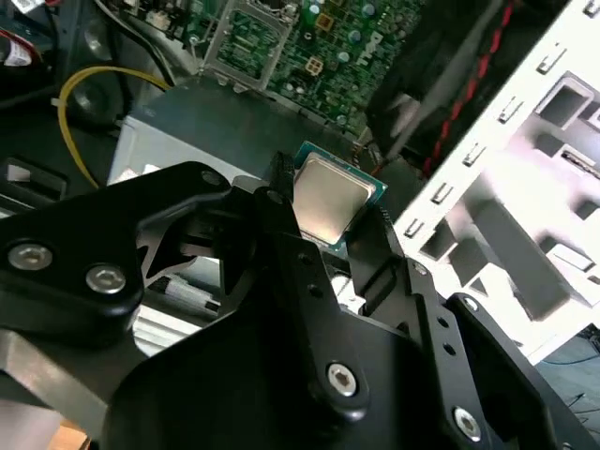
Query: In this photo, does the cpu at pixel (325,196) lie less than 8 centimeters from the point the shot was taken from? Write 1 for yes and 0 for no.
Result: 0
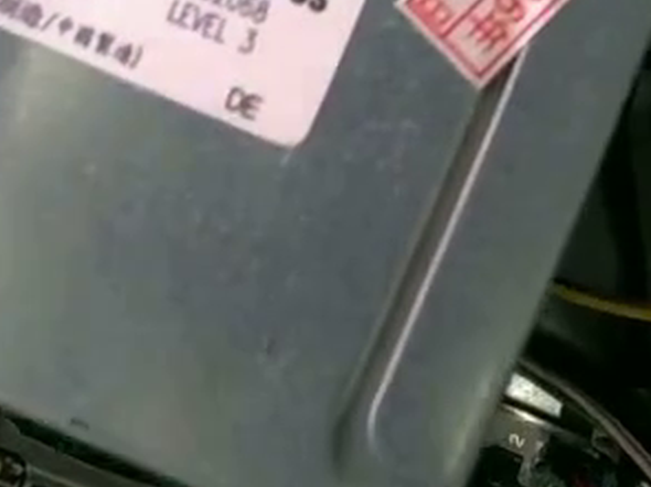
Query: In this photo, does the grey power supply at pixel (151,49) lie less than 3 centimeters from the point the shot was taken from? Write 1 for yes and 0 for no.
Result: 0
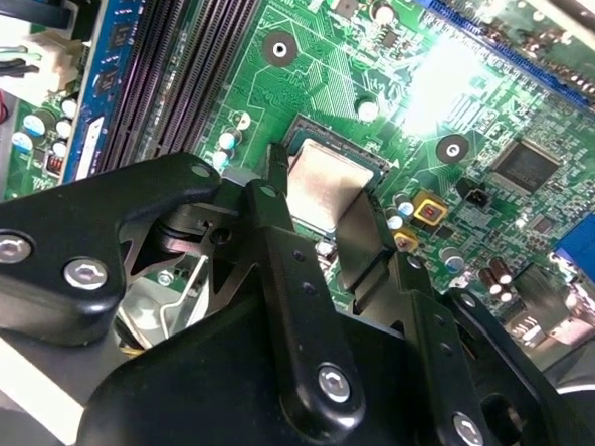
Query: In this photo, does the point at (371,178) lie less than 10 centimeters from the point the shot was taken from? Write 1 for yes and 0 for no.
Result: 0
